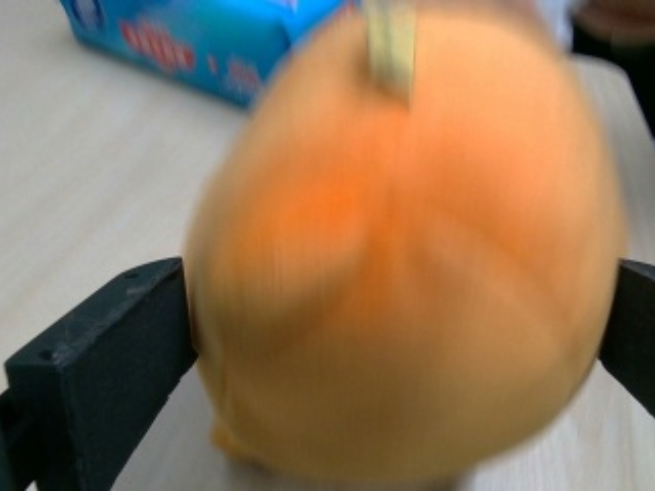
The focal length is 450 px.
Is it the case that the pack at (197, 35) is closer to the camera than the toy at (402, 254)?
nope
does the point at (111, 197) sit closer to the lens than the point at (119, 50) does
yep
Would you say the point at (105, 309) is behind the point at (132, 179), depth-wise, from the camera's view?
nope
From where this photo was taken, how far away is the point at (461, 414)? Round it.
7 centimeters
How far is the point at (254, 234) from me, looking through this camera? Round it.
7 centimeters
Estimate depth: the point at (269, 185). Round it.
7 centimeters
